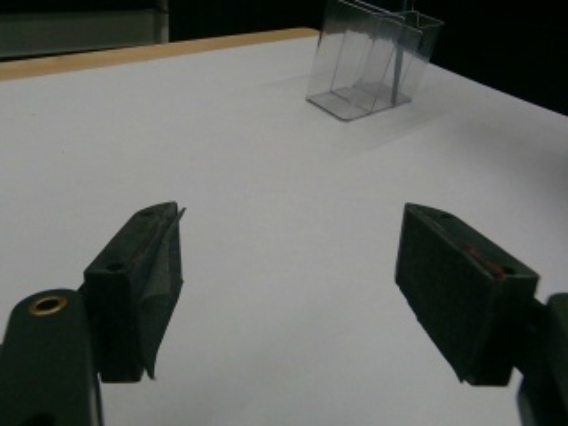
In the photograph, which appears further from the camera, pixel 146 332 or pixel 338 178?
pixel 338 178

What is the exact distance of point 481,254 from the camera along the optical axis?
7.7 cm

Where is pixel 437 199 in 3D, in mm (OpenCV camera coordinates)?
(122, -11, 319)

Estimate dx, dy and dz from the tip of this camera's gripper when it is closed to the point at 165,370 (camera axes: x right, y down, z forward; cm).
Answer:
(-5.3, 6.3, 5.4)

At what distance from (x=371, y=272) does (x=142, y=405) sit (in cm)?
14.8

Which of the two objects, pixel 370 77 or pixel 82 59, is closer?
pixel 370 77

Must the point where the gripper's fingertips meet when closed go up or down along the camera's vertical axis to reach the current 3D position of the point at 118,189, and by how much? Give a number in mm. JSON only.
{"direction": "up", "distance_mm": 24}

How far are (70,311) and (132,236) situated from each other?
0.068 feet

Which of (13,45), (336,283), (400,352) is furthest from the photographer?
(13,45)

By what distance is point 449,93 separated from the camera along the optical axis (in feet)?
1.686

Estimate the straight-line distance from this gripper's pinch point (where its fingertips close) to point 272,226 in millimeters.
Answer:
142

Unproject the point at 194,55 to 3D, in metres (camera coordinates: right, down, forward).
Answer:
(-0.112, -0.196, 0.472)

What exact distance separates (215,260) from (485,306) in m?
0.171

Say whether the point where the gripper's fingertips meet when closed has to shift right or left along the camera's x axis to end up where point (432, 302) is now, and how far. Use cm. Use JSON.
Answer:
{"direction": "right", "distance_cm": 3.3}

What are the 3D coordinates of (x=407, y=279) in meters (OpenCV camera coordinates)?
(0.031, 0.017, 0.100)

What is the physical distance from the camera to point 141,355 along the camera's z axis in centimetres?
7.3

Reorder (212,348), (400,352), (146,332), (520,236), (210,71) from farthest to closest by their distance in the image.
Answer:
1. (210,71)
2. (520,236)
3. (400,352)
4. (212,348)
5. (146,332)

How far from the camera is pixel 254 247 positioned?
238 mm

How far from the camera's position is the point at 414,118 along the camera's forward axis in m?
0.433

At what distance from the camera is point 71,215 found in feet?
0.746

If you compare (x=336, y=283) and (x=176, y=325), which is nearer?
(x=176, y=325)

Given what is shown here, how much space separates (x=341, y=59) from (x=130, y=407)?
340mm

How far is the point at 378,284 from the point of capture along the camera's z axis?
23.5 cm

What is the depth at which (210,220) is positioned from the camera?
0.815 feet

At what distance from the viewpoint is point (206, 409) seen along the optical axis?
16.0cm

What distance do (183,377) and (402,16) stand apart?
34.5 centimetres

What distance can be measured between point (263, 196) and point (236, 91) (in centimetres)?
18.0
